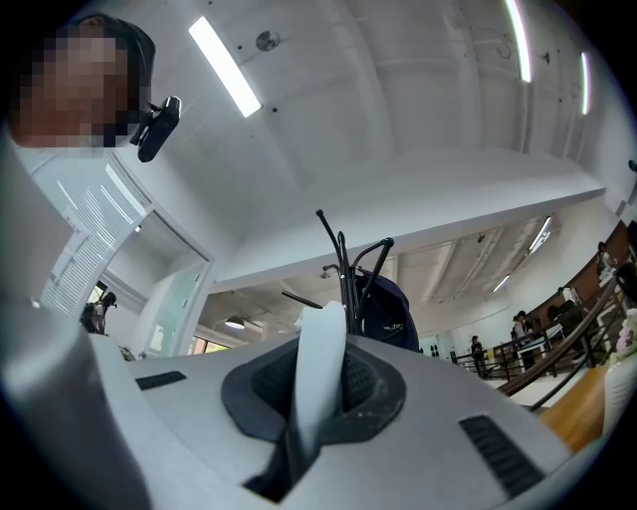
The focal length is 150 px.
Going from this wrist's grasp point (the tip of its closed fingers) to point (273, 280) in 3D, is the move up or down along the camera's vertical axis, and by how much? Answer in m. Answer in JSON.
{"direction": "down", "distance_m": 0.216}

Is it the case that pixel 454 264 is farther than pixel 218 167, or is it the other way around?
pixel 454 264

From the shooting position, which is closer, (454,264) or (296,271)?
(296,271)

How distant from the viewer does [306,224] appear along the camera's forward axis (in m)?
1.712

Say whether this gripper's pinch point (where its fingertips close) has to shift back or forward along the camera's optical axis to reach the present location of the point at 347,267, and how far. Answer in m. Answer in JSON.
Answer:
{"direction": "forward", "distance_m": 0.348}

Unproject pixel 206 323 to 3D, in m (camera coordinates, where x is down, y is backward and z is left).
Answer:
(1.957, -3.514, 3.227)

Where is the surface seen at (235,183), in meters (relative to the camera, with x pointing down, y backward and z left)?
(-1.174, -2.160, 1.377)

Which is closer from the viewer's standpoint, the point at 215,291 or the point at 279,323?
the point at 215,291

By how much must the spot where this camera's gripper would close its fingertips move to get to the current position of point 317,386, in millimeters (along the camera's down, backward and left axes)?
(20, 39, -6)

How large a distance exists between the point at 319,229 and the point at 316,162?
1.287 meters

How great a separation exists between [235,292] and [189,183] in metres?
3.522

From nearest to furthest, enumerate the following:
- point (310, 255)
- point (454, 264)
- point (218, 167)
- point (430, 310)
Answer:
1. point (310, 255)
2. point (218, 167)
3. point (454, 264)
4. point (430, 310)

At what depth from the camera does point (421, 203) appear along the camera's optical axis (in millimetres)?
1240

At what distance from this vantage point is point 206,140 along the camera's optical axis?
156.0 cm

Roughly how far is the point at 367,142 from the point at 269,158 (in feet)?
4.801

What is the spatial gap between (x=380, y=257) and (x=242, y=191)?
2.666 meters

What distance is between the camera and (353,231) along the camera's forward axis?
1.339m

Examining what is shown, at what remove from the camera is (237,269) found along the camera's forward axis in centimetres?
166.7

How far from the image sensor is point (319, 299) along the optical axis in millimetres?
4912

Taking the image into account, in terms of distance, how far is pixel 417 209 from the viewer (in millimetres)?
1208

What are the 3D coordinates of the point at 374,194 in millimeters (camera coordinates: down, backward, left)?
(-691, -1601, -637)

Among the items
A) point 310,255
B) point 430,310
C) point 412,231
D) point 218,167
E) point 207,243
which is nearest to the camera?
point 412,231

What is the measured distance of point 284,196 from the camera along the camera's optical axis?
7.826ft

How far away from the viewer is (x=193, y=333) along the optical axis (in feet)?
3.906

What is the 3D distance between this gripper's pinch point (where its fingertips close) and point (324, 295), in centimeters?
481.3

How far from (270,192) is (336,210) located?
52.38 inches

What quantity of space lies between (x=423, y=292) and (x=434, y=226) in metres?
4.959
